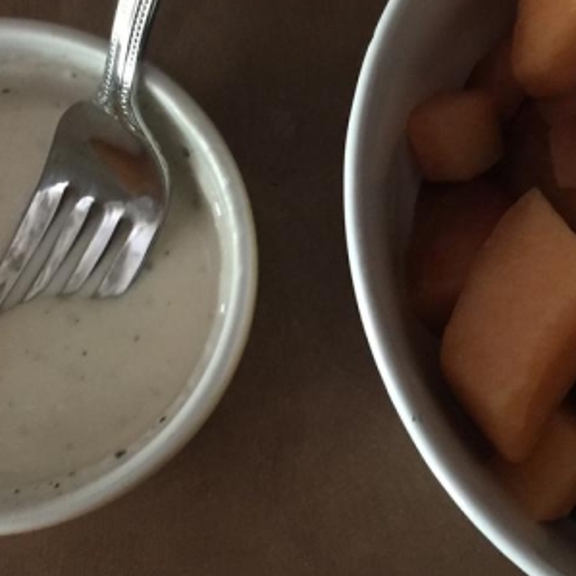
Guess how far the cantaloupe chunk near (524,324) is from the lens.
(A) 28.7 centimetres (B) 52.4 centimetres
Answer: (A)
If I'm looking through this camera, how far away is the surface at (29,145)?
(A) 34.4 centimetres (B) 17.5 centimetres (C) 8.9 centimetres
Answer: (A)
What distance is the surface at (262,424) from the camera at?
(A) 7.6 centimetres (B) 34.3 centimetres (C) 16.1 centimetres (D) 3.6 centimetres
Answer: (B)
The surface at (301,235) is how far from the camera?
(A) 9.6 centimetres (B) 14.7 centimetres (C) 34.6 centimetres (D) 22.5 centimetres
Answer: (C)
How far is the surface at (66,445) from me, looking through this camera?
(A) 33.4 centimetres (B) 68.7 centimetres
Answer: (A)
